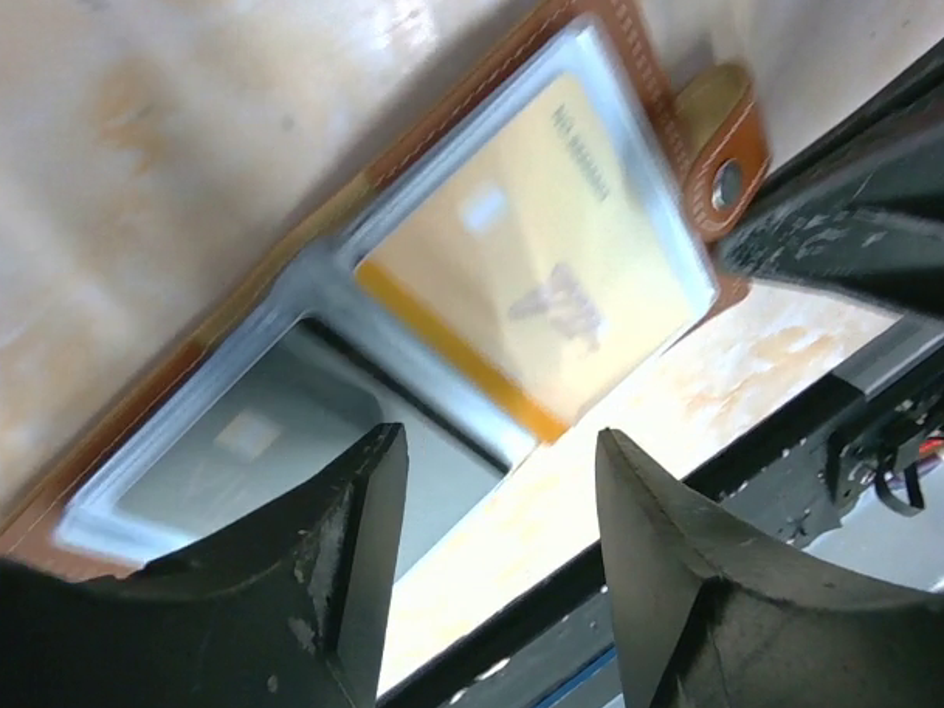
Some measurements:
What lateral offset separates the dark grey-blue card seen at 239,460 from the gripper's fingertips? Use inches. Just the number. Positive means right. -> -2.1
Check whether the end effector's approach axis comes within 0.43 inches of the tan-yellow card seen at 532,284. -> no
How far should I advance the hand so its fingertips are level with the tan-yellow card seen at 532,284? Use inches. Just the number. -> 1.1
